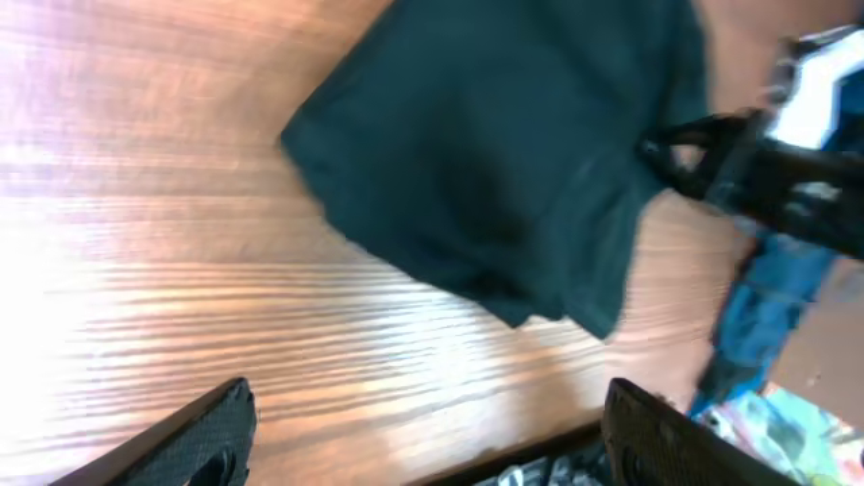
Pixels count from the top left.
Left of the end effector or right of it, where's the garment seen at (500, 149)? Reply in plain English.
Compared with the jaws, the garment seen at (500, 149) is off to the right.
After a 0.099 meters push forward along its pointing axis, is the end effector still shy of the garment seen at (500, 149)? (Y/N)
Y
